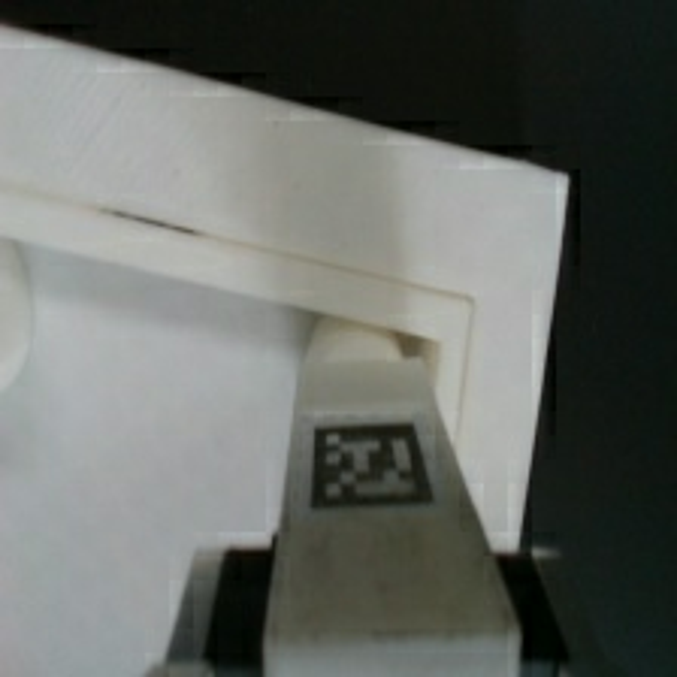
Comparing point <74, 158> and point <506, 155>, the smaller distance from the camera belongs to point <74, 158>.
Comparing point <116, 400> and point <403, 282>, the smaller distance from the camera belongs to point <403, 282>.
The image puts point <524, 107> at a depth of 14.5 centimetres.
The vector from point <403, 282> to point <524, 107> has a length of 5.4 centimetres.
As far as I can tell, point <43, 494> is 15.5 centimetres from the camera.
